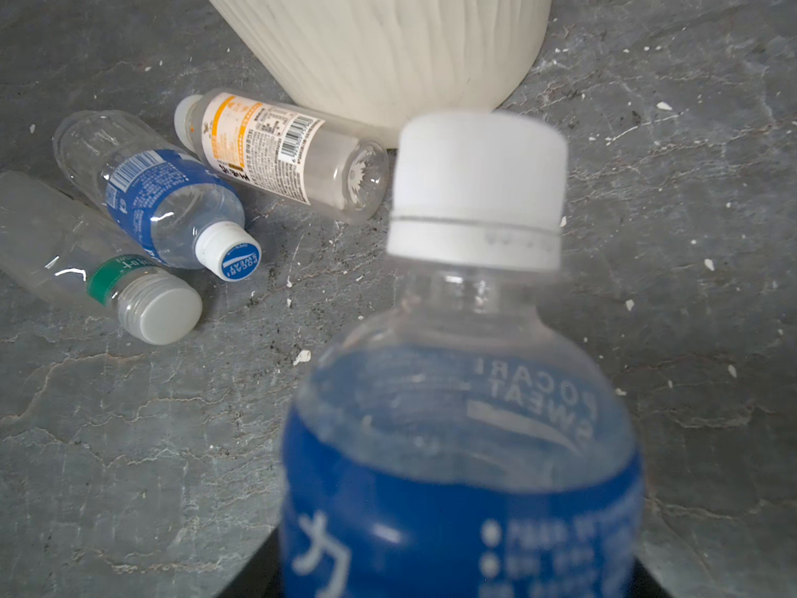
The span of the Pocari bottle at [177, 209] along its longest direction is 16.5 cm.
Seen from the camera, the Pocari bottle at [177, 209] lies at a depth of 21.1 cm.
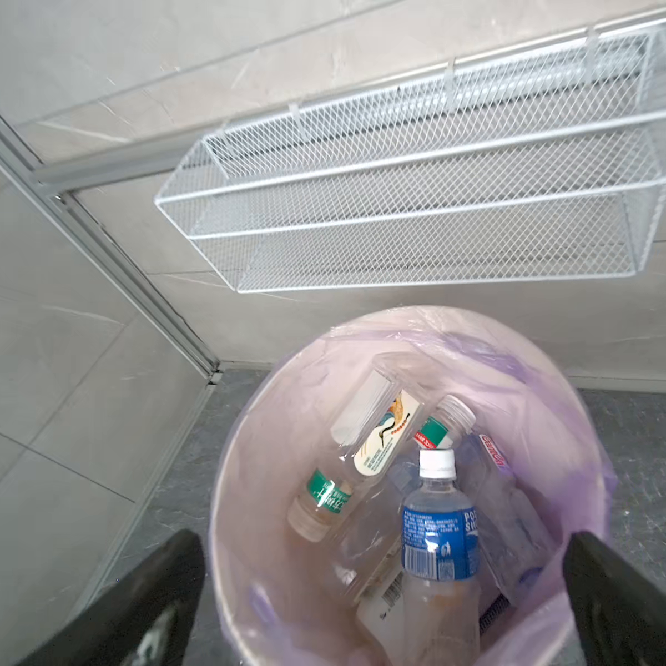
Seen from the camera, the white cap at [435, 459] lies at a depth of 31.6 cm.
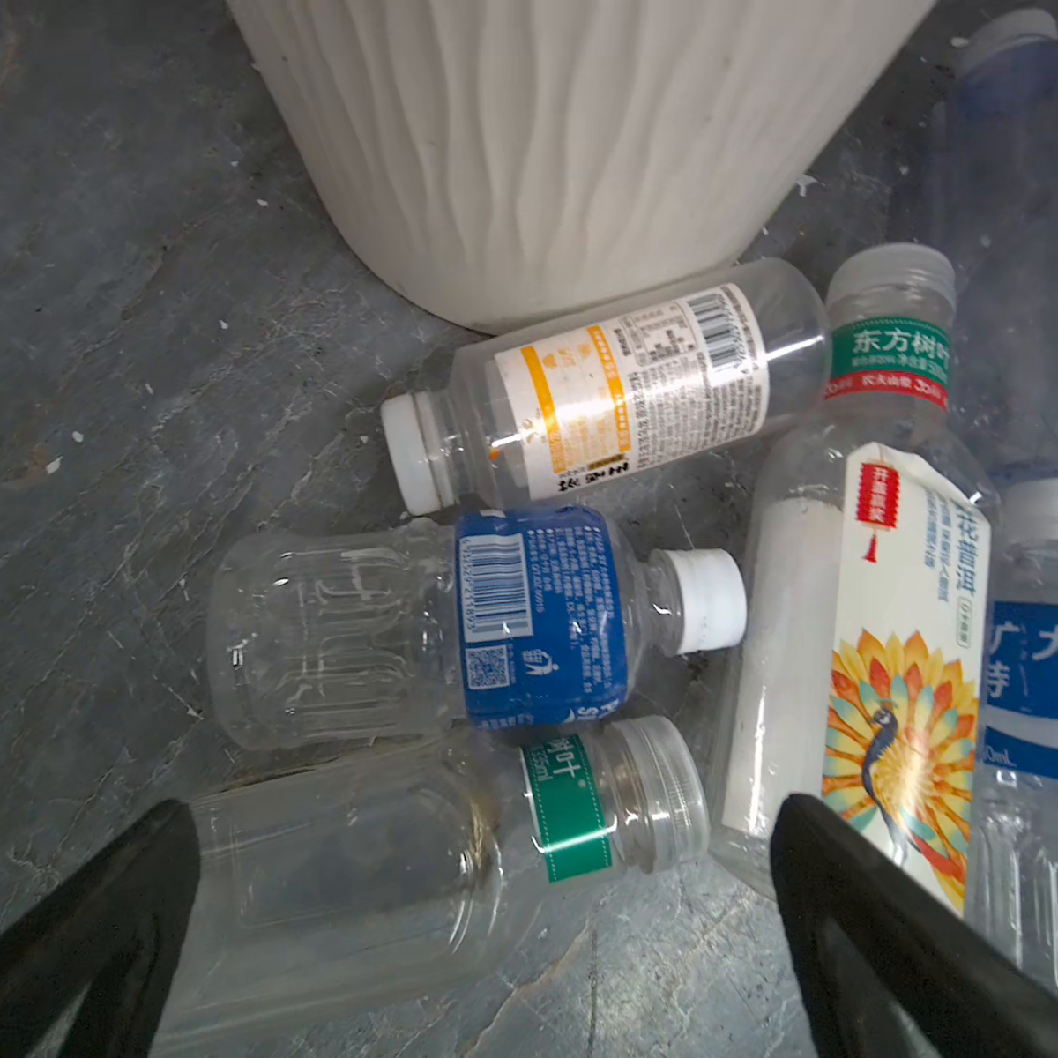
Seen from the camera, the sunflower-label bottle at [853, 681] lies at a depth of 15.8 cm.
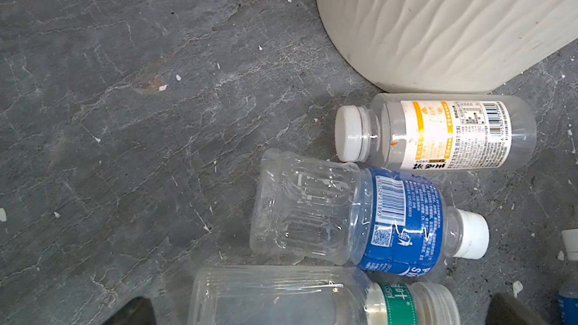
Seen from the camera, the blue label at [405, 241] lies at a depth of 20.6 cm.
